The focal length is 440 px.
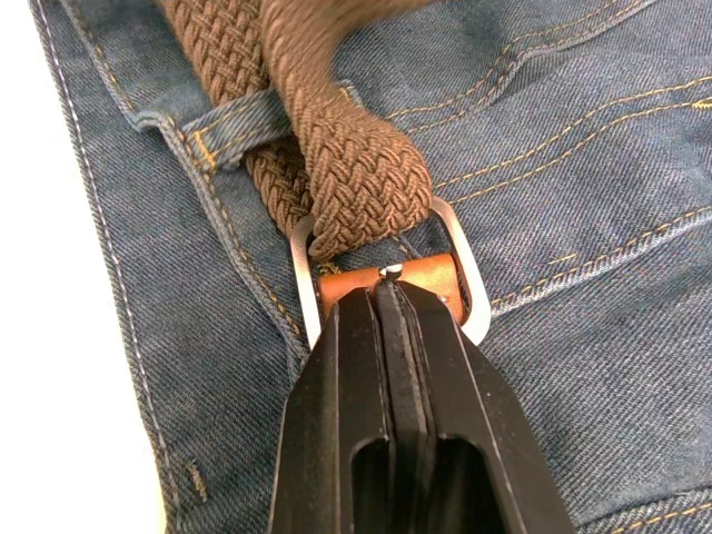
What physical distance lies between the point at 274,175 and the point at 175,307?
4.1cm

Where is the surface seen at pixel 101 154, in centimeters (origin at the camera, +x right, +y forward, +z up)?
(-7.5, 12.8, 3.2)

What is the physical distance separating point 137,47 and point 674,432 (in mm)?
181

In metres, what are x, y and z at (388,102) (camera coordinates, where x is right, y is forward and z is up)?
(0.009, 0.126, 0.046)

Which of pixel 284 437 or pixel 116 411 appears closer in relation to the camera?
pixel 284 437

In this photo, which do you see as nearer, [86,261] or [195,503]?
[195,503]

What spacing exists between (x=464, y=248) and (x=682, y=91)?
0.270 feet

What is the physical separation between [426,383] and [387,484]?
0.048 feet

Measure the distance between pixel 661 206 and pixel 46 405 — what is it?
0.152m

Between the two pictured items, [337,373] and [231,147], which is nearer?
[337,373]

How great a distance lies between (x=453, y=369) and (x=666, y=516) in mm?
56

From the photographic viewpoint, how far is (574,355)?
0.095m

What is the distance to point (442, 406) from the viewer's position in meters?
0.060

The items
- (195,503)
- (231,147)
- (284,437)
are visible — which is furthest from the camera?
(231,147)

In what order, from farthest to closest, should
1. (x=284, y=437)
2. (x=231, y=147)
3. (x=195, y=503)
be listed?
1. (x=231, y=147)
2. (x=195, y=503)
3. (x=284, y=437)

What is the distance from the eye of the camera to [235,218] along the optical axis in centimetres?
11.2

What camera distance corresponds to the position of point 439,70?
132 millimetres

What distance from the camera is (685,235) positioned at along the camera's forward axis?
0.103 m

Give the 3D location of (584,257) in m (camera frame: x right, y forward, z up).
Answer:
(0.054, 0.103, 0.002)

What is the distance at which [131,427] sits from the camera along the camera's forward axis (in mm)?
96

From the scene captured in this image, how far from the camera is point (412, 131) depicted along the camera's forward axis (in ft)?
0.403

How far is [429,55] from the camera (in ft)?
0.438

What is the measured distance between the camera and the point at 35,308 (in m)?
0.111
